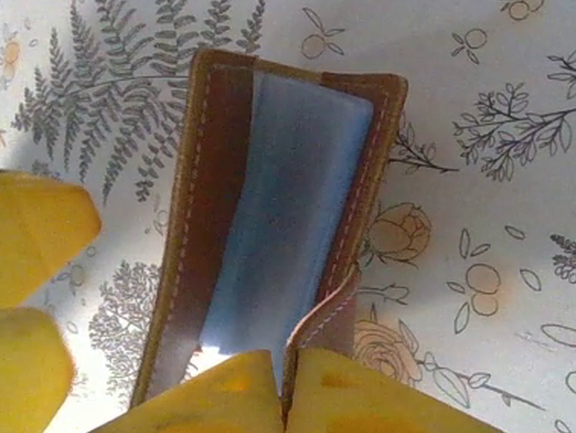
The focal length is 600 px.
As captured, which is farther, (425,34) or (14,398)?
(425,34)

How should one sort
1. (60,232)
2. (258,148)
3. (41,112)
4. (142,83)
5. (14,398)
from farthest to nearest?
(41,112) > (142,83) > (60,232) > (258,148) > (14,398)

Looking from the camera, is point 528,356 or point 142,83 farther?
point 142,83

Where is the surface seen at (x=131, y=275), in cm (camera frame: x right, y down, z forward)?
(-6.2, 2.3, 23.7)

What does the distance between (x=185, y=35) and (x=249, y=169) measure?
90 mm

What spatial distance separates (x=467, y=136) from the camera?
0.525 feet

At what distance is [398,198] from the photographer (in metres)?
0.17

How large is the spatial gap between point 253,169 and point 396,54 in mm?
56

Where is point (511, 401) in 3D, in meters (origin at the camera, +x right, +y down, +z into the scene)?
(0.056, 0.046, 0.155)

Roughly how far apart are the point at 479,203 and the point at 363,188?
0.125ft

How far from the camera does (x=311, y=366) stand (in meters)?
0.09

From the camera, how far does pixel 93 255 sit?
0.25m

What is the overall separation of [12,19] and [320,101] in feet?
0.72

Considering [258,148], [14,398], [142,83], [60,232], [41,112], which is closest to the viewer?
[14,398]

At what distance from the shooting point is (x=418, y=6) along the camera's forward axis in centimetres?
16.7

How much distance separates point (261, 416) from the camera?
0.07 m

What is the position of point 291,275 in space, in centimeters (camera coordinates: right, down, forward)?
(0.1, 1.4, 15.2)

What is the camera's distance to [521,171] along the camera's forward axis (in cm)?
15.2

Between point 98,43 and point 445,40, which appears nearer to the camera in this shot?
point 445,40

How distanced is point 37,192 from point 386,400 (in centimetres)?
12.9

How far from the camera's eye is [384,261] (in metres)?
0.17

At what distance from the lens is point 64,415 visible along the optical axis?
0.26 meters

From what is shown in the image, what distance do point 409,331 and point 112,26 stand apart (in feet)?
0.57
